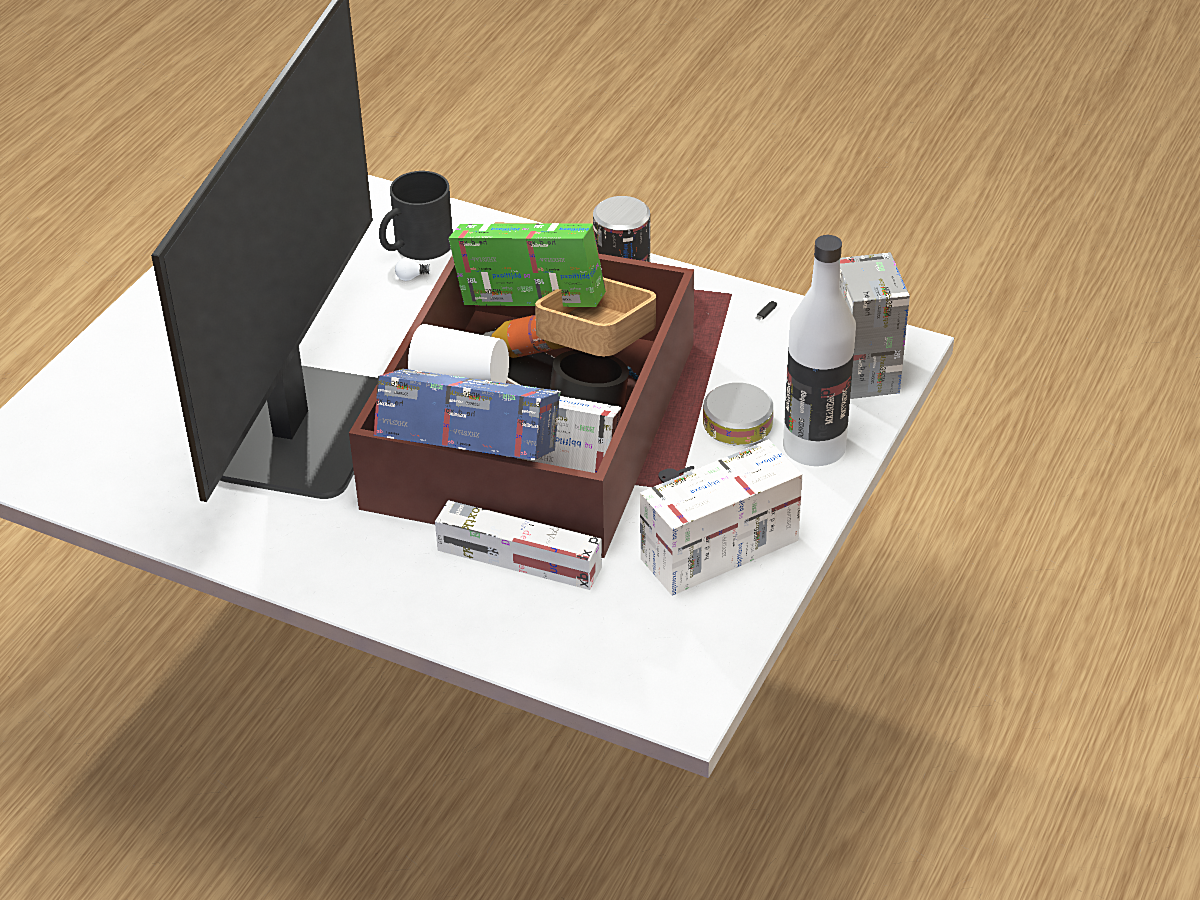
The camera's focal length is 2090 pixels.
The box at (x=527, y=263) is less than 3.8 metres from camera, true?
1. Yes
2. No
1
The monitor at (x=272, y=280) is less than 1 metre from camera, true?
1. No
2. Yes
1
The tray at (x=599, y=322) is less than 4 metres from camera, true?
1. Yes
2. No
1
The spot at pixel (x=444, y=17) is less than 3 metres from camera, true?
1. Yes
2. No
2
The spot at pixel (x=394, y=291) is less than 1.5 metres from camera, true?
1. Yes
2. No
2
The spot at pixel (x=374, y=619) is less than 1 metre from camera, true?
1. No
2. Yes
1
